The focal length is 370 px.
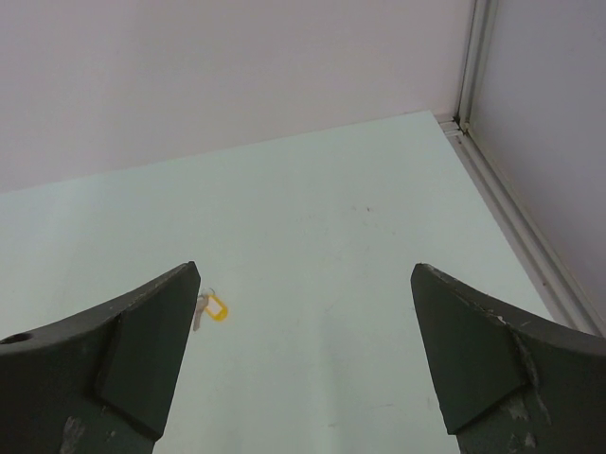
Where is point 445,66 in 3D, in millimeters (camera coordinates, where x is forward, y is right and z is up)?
(661, 248, 293)

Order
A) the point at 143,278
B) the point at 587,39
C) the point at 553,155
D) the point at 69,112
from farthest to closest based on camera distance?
the point at 69,112, the point at 143,278, the point at 553,155, the point at 587,39

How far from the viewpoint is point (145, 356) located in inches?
3.99

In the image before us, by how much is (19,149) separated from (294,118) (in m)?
0.534

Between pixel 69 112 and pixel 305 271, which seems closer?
pixel 305 271

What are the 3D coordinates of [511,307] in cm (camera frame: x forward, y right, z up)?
(9.7, 5.4, -2.1)

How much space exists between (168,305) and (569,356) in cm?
10.5

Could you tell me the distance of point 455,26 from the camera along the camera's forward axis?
23.96 inches

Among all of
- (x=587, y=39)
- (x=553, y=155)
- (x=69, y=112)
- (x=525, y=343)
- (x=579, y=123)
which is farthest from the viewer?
(x=69, y=112)

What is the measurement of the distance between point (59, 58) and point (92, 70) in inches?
1.88

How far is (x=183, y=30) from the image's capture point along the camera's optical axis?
576 millimetres

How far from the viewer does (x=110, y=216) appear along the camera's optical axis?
66.7 cm

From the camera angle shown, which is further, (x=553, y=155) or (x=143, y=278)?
(x=143, y=278)

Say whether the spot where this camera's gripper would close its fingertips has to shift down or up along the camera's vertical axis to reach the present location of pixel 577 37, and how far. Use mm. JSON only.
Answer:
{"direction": "up", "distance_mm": 232}

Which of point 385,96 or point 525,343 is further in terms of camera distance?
point 385,96

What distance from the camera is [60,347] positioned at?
0.226 ft

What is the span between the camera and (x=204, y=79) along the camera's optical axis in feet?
2.093

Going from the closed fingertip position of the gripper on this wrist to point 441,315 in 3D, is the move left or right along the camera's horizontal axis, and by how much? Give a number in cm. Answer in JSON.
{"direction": "right", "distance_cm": 4.4}

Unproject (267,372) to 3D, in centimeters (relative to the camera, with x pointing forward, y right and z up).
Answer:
(43.8, -4.7, -17.0)

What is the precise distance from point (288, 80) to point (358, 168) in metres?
0.200

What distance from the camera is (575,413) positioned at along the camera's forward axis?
6.1cm

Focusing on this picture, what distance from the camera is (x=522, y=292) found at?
1.480 feet

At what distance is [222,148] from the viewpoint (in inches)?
29.35

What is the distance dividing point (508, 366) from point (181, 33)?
2.134 ft

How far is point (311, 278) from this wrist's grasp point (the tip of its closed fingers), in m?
0.368

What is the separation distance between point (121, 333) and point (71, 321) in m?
0.013

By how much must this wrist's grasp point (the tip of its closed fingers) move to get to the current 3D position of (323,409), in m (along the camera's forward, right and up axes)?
(0.252, 0.019, -0.180)
